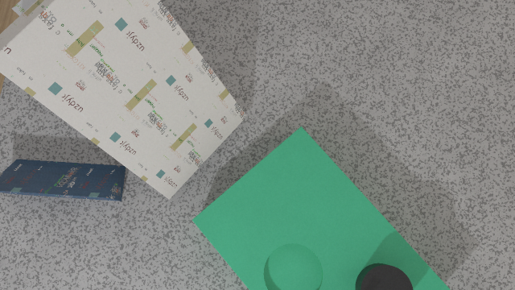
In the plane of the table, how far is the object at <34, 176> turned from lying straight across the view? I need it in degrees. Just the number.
4

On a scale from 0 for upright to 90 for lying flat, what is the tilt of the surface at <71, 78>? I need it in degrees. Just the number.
31

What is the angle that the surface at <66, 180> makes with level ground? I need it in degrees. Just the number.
51

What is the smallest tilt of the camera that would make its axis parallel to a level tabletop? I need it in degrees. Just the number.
78

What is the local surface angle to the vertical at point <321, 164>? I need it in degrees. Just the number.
90

